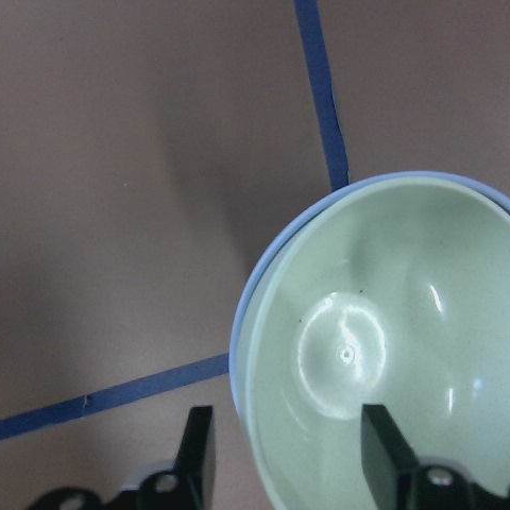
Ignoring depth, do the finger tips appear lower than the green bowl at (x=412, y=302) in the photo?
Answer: yes
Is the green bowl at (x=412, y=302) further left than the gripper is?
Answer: no
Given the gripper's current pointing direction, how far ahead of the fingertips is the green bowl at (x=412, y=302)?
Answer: 0.068 metres
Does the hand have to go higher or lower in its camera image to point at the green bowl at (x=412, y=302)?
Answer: up
